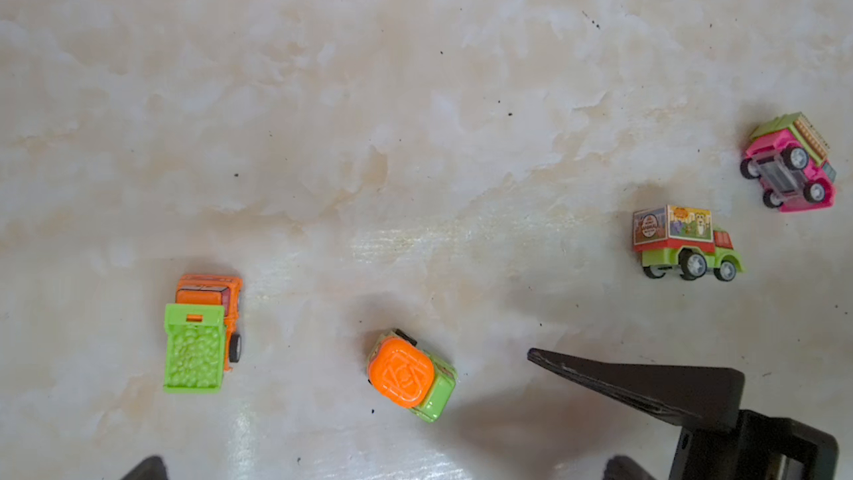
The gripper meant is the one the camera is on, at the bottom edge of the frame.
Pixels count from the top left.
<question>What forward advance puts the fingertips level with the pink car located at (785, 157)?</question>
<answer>181 mm</answer>
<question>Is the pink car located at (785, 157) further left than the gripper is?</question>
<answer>No</answer>
